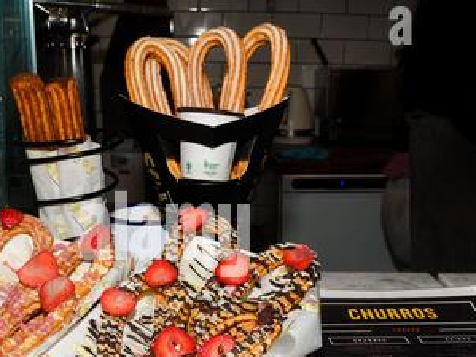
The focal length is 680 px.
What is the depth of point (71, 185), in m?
0.69
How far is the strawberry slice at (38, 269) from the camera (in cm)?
59.9
